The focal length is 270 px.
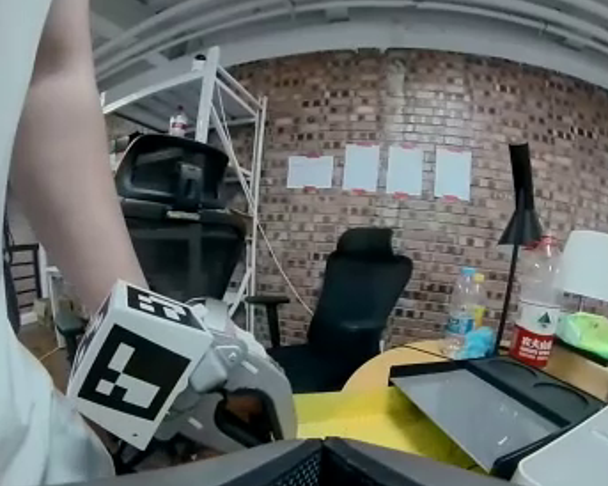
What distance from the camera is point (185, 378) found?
12.9cm

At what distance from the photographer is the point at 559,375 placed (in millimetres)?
356

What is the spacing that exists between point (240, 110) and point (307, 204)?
721 millimetres

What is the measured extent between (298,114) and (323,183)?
0.49 meters

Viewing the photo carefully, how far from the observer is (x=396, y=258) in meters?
1.20

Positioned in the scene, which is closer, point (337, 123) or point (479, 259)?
point (479, 259)

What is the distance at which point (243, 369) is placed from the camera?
0.17 meters

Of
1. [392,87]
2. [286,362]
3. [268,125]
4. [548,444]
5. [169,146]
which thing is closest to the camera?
[548,444]

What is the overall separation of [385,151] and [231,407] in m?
1.61

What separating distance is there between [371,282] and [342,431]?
999mm

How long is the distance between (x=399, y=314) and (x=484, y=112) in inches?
51.38

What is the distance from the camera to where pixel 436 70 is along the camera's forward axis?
4.794ft

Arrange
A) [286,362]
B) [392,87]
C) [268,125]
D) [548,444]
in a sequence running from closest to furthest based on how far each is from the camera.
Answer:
[548,444] → [286,362] → [392,87] → [268,125]

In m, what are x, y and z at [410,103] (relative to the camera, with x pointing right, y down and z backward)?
(0.607, -0.849, -1.513)

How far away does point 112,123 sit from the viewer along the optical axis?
7.229 ft

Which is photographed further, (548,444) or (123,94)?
(123,94)

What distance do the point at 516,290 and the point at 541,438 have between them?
1.49m

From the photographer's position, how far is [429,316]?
56.59 inches

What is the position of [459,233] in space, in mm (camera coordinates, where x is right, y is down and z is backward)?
(875, -87, -1403)

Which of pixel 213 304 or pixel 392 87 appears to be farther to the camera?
pixel 392 87

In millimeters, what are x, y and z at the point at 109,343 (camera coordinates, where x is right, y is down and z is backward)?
(-97, 44, -110)

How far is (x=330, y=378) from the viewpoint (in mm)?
952

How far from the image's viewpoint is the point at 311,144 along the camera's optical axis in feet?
5.54
